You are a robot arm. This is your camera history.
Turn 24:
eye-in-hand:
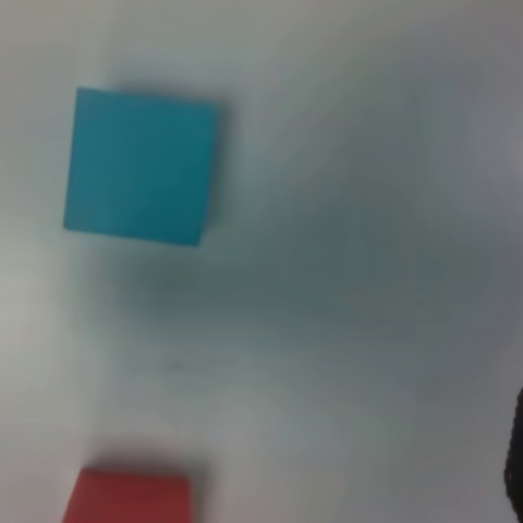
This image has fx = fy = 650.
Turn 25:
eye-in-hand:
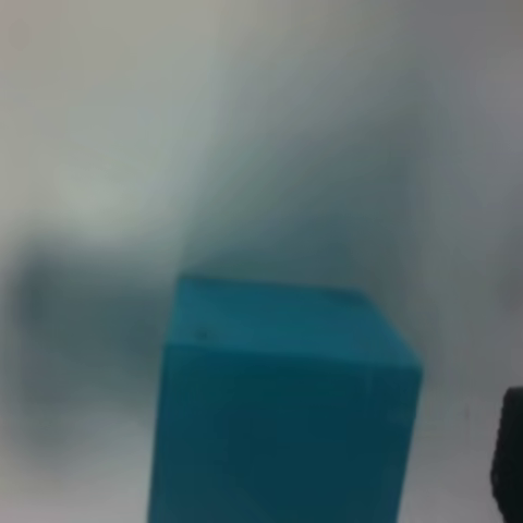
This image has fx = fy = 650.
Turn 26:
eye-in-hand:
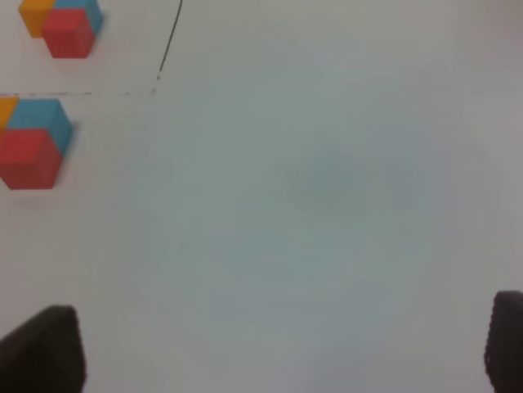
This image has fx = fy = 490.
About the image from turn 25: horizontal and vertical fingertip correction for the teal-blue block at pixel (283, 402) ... Right: 0.7 cm, up: 1.6 cm.
